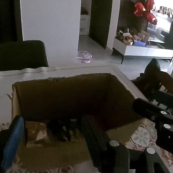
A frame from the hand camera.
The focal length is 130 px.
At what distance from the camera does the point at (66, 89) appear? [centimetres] 29.0 centimetres.
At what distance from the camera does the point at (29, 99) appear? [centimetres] 26.7 centimetres.
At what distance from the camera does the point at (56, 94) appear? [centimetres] 28.9 centimetres.
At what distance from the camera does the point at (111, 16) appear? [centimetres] 236.1 centimetres.
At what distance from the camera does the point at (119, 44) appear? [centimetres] 228.3 centimetres.
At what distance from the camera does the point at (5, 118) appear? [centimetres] 32.3 centimetres.
